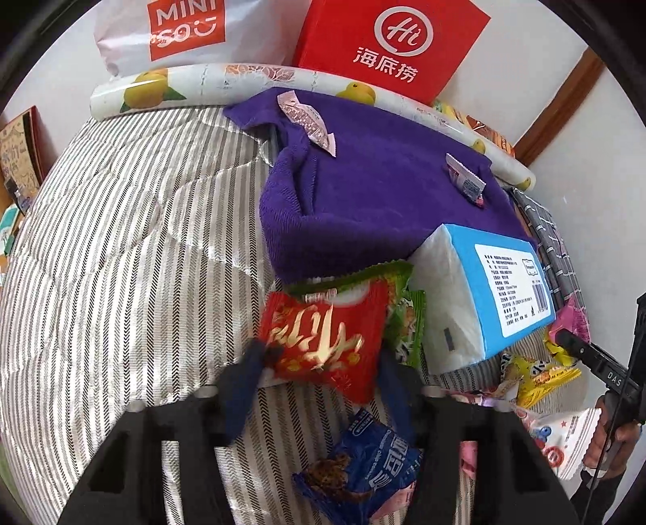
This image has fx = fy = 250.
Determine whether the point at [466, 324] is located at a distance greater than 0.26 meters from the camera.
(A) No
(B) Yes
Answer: (A) No
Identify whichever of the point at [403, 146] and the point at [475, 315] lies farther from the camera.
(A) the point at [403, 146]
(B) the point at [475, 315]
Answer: (A) the point at [403, 146]
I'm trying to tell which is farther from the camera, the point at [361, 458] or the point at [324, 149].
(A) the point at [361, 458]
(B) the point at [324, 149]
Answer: (B) the point at [324, 149]
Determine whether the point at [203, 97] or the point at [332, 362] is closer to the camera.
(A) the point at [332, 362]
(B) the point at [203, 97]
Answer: (A) the point at [332, 362]
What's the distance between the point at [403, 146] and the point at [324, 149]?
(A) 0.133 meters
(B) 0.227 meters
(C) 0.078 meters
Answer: (A) 0.133 meters
